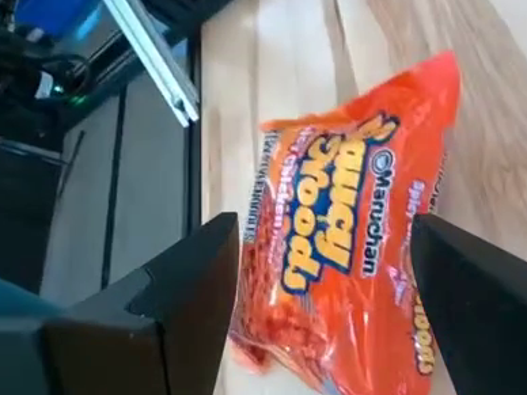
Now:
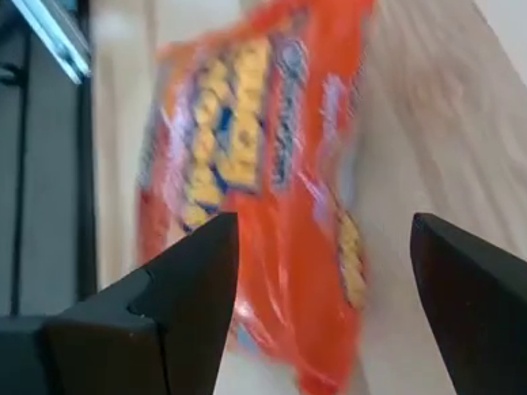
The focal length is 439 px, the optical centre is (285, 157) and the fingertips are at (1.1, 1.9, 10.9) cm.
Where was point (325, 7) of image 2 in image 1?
[413, 118]
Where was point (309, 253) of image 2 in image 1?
[390, 330]
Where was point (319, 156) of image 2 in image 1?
[403, 251]
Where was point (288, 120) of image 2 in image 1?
[379, 217]
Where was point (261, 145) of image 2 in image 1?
[354, 235]
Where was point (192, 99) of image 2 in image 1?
[296, 181]
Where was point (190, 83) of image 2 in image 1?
[295, 166]
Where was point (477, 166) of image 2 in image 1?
out of view
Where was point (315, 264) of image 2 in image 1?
[394, 339]
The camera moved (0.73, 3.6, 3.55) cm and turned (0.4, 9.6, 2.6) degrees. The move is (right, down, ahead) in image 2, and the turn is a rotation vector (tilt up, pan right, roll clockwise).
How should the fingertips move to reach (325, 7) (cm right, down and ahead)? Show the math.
Match in image 1: (413, 118)
Lens distortion: small
Without the rotation = (413, 118) rotated by (-0.4, -9.6, -2.6) degrees = (334, 118)
Parallax in y = 118 - 7 = 111 px
Pixels from centre = 118 - 157 = -39 px
Depth = (focal length * move down - pixels from centre * move ahead) / parallax = (439 * 3.6 - (-39) * 3.55) / 111 = (1580.4 - (-138.45)) / 111 = 1718.85 / 111 = 15.5 cm
Right of the camera = (x - centre x) * depth / focal length = (325 - 285) * 15.5 / 439 = 1.4 cm
Down from the camera = (y - centre y) * depth / focal length = (7 - 157) * 15.5 / 439 = -5.3 cm
Offset = (right, down, depth) - fingertips = (1.4, -5.3, 15.5) - (1.1, 1.9, 10.9) = (0.3, -7.2, 4.6) cm
Between the fingers? no
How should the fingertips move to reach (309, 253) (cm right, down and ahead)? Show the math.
Match in image 1: (390, 330)
Lens distortion: small
Without the rotation = (390, 330) rotated by (-0.4, -9.6, -2.6) degrees = (322, 326)
Parallax in y = 326 - 253 = 73 px
Pixels from centre = 326 - 157 = 169 px
Depth = (focal length * move down - pixels from centre * move ahead) / parallax = (439 * 3.6 - 169 * 3.55) / 73 = (1580.4 - 599.95) / 73 = 980.45 / 73 = 13.4 cm
Right of the camera = (x - centre x) * depth / focal length = (309 - 285) * 13.4 / 439 = 0.7 cm
Down from the camera = (y - centre y) * depth / focal length = (253 - 157) * 13.4 / 439 = 2.9 cm
Offset = (right, down, depth) - fingertips = (0.7, 2.9, 13.4) - (1.1, 1.9, 10.9) = (-0.4, 1.0, 2.5) cm
Between the fingers? no
